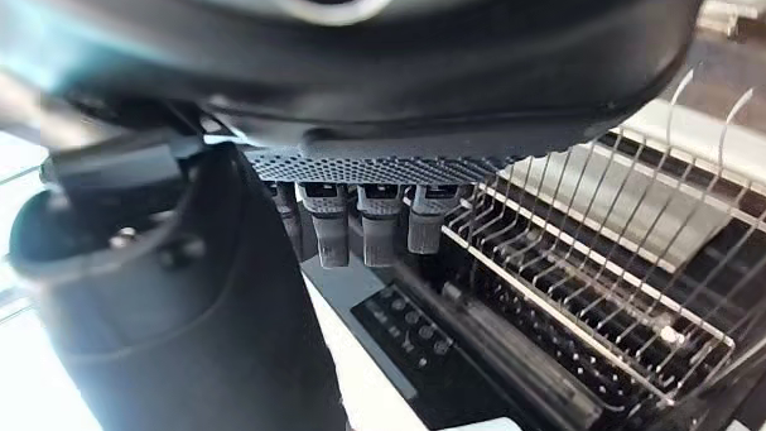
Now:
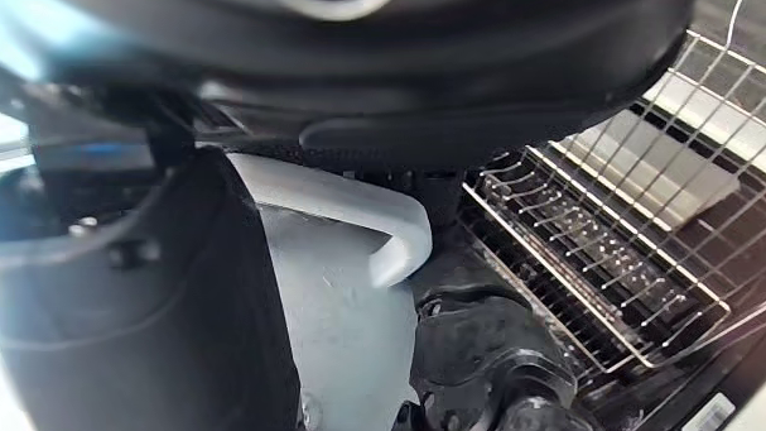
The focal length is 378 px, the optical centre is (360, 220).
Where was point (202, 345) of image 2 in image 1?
on the gripper
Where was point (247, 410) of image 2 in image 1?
on the gripper
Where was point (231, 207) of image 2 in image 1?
on the gripper
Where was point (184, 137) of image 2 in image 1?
on the gripper
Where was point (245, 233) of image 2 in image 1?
on the gripper
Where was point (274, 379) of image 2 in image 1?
on the gripper
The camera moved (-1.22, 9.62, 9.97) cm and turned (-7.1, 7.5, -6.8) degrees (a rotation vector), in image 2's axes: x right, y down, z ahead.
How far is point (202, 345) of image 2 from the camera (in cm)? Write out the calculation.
Same point in image 1: it moves with the camera, so can't triangulate
Depth ≈ 5.5 cm
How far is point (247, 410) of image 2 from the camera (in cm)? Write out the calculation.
Same point in image 1: it moves with the camera, so can't triangulate
Depth ≈ 6.4 cm
